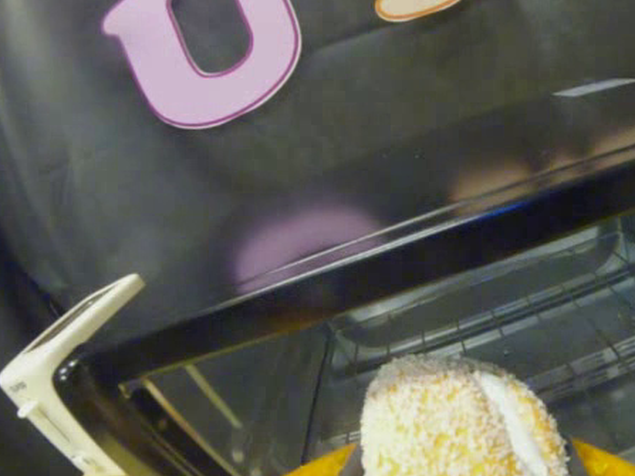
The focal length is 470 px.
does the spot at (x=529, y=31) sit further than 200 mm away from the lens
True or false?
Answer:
True
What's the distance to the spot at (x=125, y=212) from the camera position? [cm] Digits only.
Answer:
67.6
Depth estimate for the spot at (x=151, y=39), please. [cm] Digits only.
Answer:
57.9
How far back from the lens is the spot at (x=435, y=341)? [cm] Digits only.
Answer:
30.1
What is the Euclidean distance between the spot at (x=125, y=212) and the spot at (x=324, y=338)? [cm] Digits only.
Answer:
49.9
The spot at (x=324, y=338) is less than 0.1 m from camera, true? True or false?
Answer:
False
